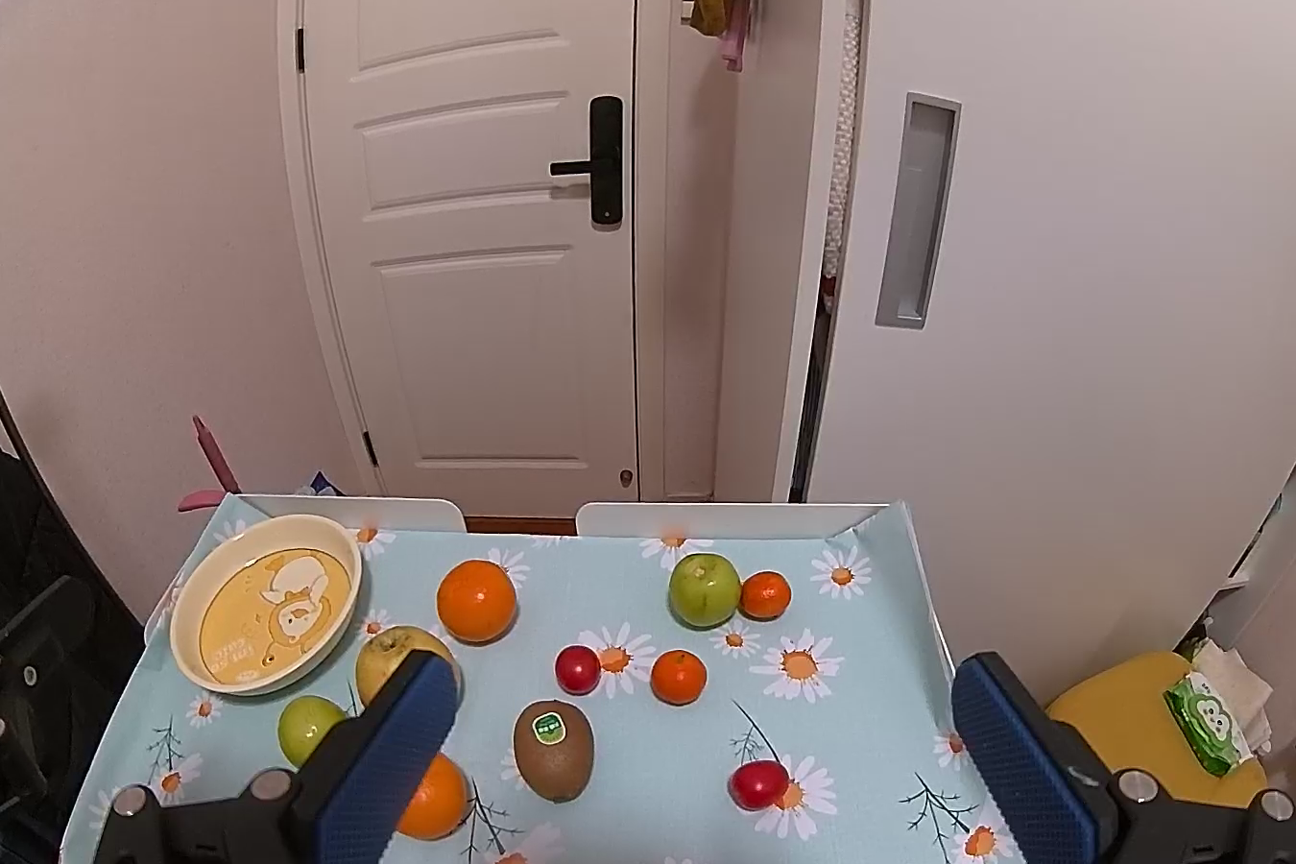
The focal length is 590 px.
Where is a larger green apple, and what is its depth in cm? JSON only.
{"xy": [707, 584], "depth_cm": 41.2}
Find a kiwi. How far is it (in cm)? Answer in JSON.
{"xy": [552, 735], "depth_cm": 31.7}
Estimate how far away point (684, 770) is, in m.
0.342
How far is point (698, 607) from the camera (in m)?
0.412
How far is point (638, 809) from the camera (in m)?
0.319
